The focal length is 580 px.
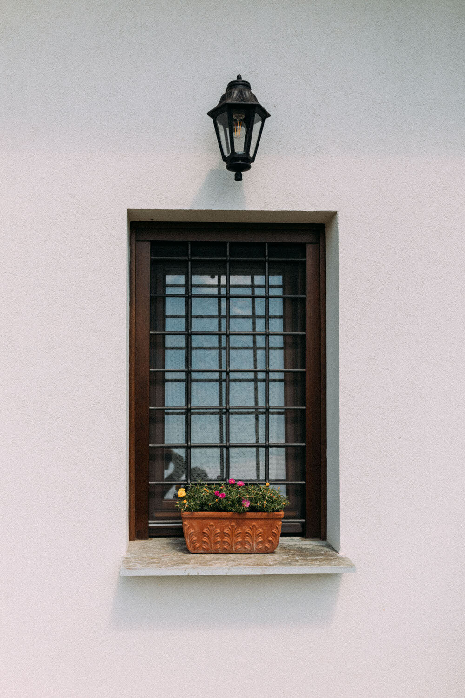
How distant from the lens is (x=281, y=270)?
356cm

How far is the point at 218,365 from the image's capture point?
3.52 metres

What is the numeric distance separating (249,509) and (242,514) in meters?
0.05

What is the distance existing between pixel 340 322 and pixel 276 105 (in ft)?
4.22

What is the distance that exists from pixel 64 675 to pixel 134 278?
2.22 m

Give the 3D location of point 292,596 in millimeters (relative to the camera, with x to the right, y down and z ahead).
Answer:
(331, 1370, 3209)

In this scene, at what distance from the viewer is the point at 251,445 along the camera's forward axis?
3492 millimetres

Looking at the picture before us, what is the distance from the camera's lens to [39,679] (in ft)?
10.3

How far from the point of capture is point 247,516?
3162 mm

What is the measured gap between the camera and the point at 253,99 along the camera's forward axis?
118 inches

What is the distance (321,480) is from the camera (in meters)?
3.46

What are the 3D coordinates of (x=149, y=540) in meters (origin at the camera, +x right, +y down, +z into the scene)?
(-0.49, 1.13, 3.41)

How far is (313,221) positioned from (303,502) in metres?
1.69

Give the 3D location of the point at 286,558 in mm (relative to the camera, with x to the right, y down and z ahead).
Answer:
(292, 1128, 3123)

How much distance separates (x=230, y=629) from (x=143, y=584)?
54 cm

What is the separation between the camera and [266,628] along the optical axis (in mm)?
3199

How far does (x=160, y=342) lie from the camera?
11.5 feet

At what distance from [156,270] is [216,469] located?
125cm
